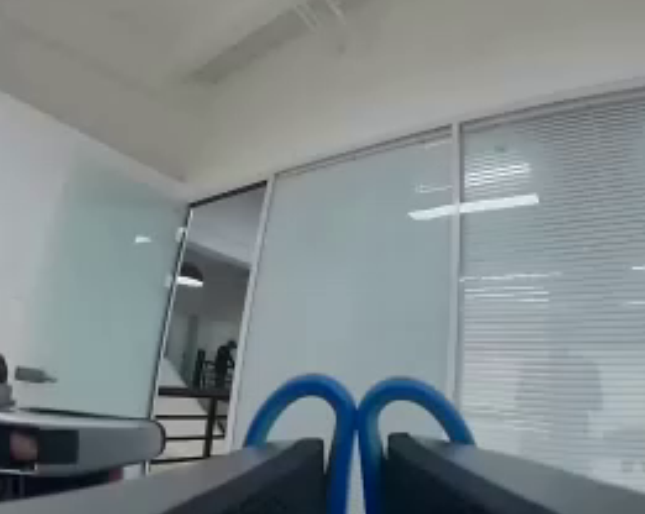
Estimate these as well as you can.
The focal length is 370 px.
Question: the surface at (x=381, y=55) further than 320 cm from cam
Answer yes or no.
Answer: no

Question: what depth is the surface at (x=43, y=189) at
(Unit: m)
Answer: 1.845 m

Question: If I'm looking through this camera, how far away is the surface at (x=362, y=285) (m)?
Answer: 1.559 m

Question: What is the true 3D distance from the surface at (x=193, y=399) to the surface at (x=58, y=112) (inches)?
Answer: 80.8 in

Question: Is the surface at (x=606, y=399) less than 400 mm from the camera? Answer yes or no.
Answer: no

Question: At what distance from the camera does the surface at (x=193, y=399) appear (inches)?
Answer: 96.8 in

